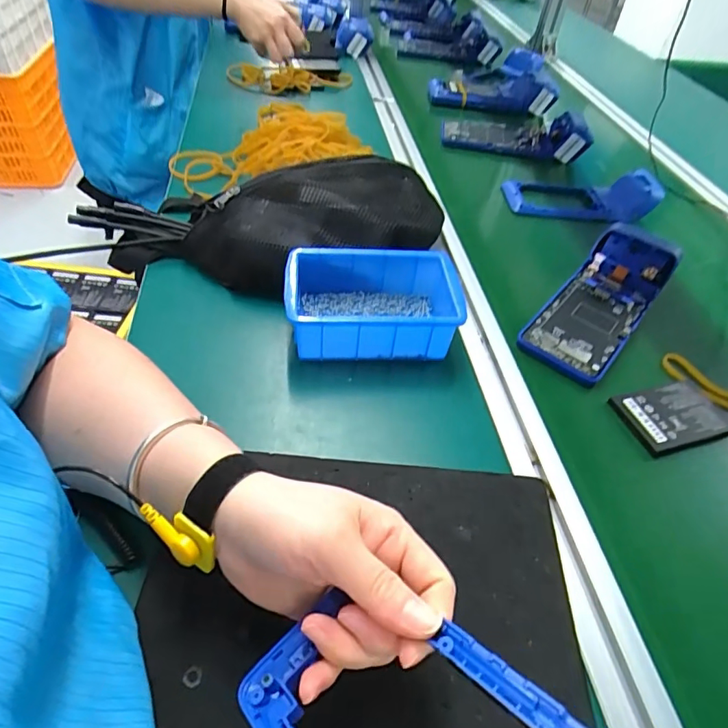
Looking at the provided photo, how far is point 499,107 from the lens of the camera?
927mm

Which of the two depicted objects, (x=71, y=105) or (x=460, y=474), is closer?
(x=460, y=474)

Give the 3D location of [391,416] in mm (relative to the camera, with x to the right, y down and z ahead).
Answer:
(22, 42, 392)

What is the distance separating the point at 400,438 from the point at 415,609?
0.549ft

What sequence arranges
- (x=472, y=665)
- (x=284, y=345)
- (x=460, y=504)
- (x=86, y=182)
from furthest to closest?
(x=86, y=182) → (x=284, y=345) → (x=460, y=504) → (x=472, y=665)

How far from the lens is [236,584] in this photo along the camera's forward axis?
0.809ft

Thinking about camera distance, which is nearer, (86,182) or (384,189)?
(384,189)

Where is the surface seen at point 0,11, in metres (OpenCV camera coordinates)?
(-0.987, -0.957, 1.334)

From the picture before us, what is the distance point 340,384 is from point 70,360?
0.197m

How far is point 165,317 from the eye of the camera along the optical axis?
450mm

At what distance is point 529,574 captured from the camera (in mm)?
303

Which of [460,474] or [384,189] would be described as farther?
[384,189]

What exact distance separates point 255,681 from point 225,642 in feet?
0.223

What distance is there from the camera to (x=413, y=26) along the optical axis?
1.172 m

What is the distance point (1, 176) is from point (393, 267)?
1.738 metres

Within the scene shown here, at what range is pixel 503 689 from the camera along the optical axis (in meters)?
0.181

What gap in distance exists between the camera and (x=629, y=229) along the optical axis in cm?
54.6

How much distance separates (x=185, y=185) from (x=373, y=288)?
0.283m

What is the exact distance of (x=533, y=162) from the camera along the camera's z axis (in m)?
0.806

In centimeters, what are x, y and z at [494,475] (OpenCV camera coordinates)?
(9.4, 8.0, 35.4)

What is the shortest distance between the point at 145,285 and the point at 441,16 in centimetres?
138.1

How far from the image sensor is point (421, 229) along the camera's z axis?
50.0cm

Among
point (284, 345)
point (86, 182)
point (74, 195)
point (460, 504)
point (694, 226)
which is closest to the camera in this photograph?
point (460, 504)
